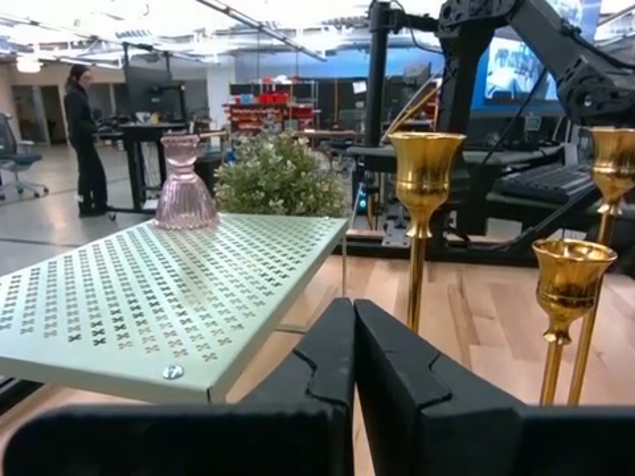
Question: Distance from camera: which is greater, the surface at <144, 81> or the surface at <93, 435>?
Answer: surface at <144, 81>

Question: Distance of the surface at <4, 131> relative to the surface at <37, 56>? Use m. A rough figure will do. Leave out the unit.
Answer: 0.9

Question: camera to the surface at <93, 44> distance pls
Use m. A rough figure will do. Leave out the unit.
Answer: 4.4

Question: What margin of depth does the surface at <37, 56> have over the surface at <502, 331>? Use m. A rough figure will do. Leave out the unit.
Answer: 3.9

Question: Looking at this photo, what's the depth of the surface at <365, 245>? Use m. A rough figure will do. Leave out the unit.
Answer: 0.8

